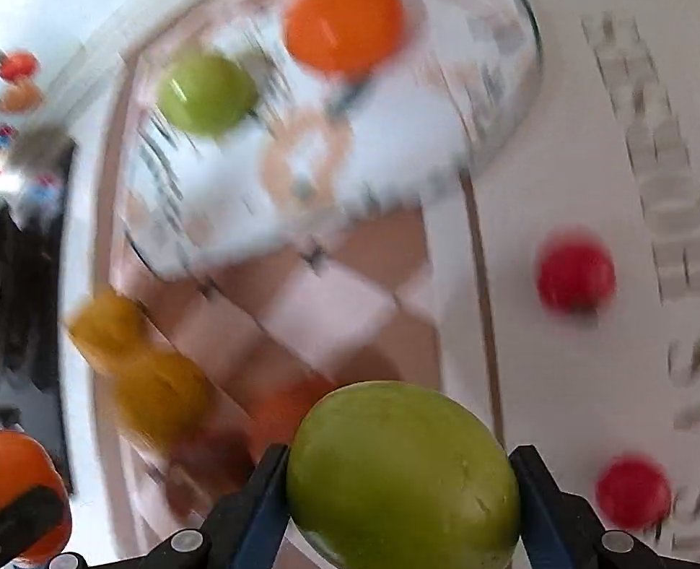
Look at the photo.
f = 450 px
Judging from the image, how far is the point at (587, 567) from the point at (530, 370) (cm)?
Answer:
About 11.8 centimetres.
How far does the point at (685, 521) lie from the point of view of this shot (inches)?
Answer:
The camera is 4.8 inches from the point at (685, 521).
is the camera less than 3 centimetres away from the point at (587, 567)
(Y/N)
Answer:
N.
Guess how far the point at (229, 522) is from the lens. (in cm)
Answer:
It's about 7.7 centimetres away.
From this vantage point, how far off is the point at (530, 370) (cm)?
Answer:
About 16.8 centimetres.
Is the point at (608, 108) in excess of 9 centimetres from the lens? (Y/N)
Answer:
Y.
